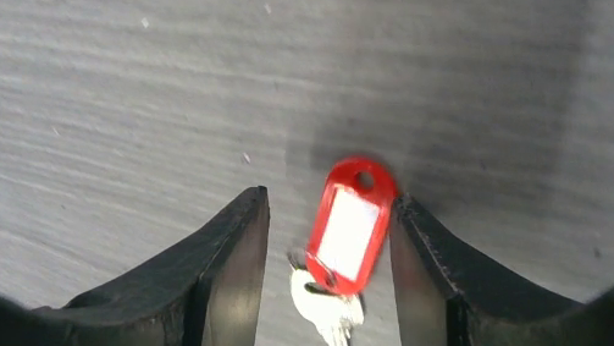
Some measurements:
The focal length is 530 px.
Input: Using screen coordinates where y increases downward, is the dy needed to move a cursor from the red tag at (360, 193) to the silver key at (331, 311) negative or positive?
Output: Positive
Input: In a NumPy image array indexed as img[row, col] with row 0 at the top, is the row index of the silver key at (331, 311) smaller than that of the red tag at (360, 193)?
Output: No
